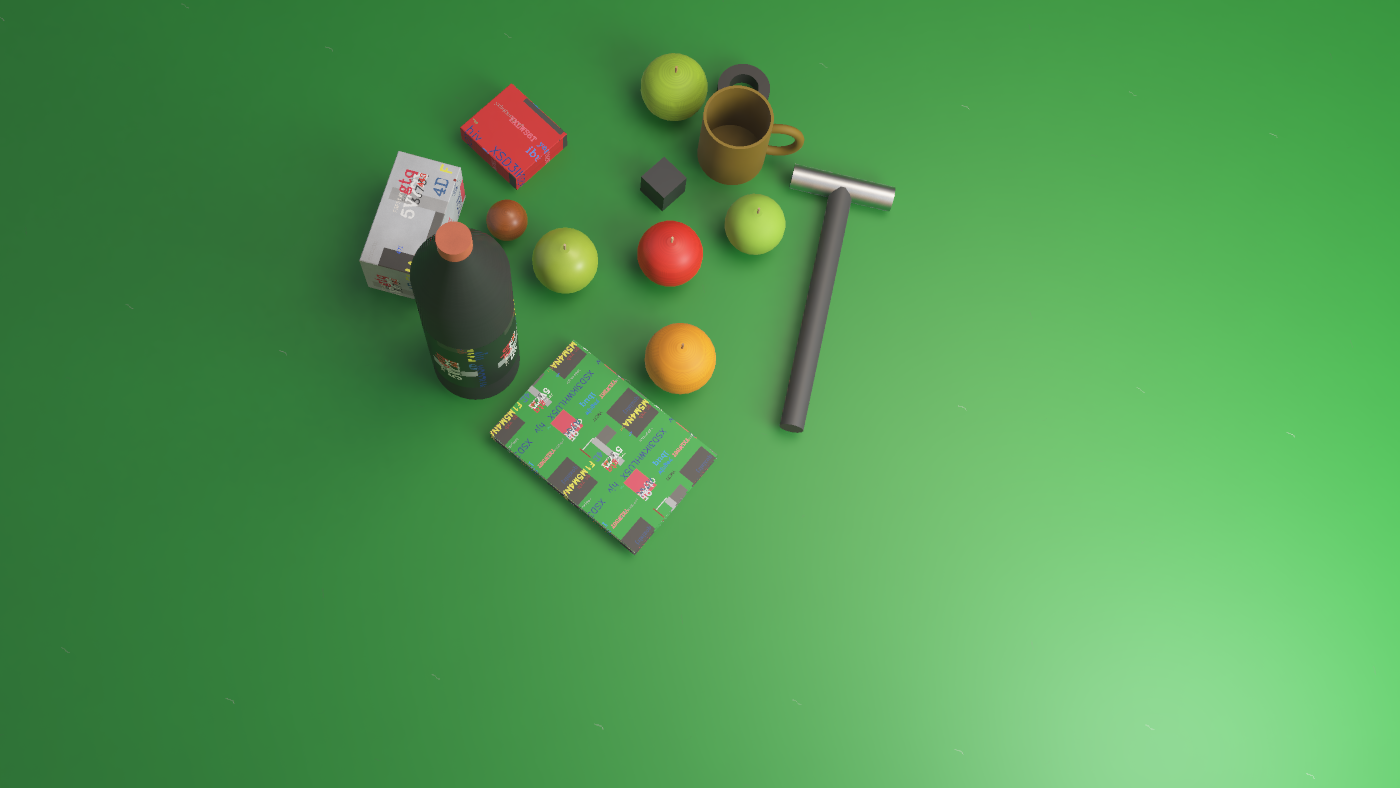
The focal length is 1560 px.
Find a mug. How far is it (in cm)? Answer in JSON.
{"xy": [740, 127], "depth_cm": 168.7}
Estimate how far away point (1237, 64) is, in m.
1.763
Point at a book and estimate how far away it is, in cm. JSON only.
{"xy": [603, 446], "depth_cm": 155.6}
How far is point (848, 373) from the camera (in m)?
1.615
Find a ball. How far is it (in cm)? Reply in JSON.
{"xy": [506, 220], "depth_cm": 159.4}
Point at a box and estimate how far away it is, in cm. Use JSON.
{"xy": [514, 136], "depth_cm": 163.8}
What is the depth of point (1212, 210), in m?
1.704
